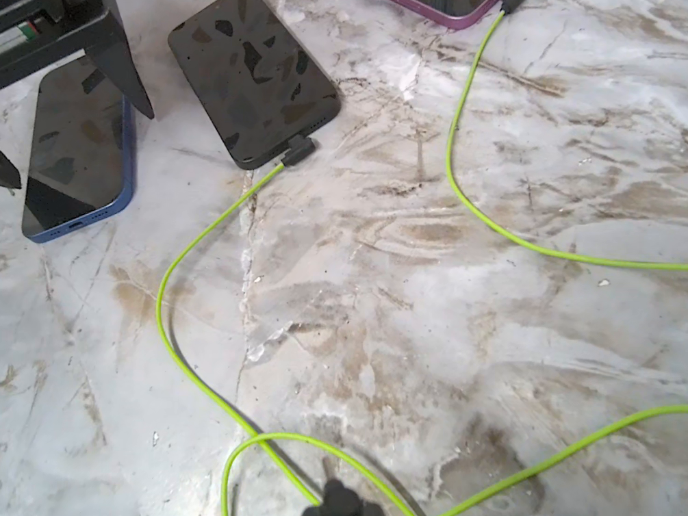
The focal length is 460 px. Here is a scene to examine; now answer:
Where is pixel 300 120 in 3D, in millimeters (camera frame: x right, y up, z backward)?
(-25, 73, -264)

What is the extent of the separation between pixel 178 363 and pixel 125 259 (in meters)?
0.075

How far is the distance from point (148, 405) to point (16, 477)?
0.069 metres

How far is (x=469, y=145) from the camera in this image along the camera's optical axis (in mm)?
237

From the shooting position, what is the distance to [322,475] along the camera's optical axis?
7.07 inches

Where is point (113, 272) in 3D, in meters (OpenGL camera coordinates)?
(-0.127, -0.008, -0.254)

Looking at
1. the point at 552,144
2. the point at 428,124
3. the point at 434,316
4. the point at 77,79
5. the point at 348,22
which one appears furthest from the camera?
the point at 77,79

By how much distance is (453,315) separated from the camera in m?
0.197

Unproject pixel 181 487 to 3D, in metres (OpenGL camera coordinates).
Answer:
(-0.068, -0.090, -0.191)

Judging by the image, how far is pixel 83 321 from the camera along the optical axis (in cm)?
24.3

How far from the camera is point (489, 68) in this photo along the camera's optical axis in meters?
0.257

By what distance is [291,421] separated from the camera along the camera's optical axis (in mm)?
193

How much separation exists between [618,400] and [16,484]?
259 millimetres

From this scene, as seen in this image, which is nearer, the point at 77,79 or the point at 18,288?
the point at 18,288

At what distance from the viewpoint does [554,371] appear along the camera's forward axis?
0.582 ft

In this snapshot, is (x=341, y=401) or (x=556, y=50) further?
(x=556, y=50)

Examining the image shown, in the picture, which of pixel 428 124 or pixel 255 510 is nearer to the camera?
pixel 255 510

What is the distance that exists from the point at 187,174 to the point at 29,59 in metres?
0.089

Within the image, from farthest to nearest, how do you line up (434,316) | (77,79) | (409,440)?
1. (77,79)
2. (434,316)
3. (409,440)

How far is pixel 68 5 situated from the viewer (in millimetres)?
226

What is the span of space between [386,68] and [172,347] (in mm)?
189

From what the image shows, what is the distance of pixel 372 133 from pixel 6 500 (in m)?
0.243

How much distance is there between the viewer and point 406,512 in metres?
0.165
